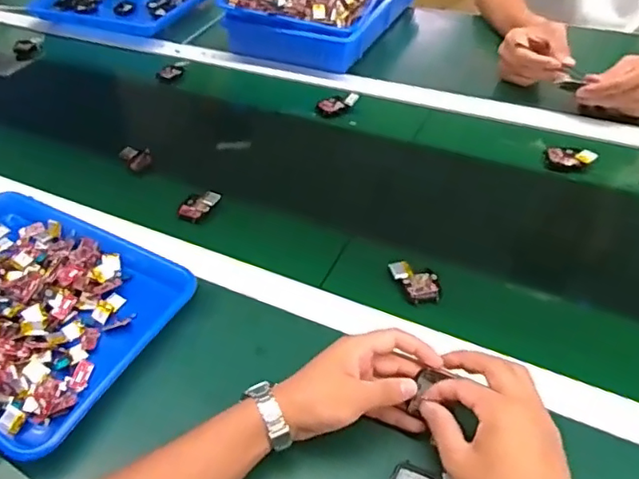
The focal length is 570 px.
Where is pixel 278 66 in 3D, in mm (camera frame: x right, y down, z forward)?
(-70, -279, 942)

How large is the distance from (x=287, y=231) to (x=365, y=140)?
65.4 centimetres

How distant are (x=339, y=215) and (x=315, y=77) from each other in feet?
1.865

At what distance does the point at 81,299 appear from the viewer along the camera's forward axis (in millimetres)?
580

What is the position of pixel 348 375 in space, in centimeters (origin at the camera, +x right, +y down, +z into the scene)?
(2.2, 10.9, 46.2)

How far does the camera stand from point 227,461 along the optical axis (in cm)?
42.9

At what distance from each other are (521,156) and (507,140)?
0.134ft

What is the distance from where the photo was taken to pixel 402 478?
467 mm

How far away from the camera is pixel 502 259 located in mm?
1376

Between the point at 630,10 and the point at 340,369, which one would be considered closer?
the point at 340,369

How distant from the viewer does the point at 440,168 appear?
1.393 meters

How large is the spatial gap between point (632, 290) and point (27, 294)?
1.113 meters

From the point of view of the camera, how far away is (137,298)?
58.9 cm

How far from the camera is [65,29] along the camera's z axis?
1087 millimetres

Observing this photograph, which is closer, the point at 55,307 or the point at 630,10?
the point at 55,307

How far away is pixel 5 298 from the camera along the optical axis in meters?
0.553

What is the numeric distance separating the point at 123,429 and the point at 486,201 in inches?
41.96

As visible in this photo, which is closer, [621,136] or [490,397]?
[490,397]

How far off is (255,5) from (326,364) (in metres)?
0.654

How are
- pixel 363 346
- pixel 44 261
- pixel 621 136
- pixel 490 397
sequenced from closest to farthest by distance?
pixel 490 397, pixel 363 346, pixel 44 261, pixel 621 136

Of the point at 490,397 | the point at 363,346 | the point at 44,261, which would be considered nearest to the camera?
the point at 490,397

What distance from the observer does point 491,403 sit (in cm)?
42.4

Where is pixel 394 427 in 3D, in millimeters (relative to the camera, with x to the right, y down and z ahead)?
(62, 161, 495)
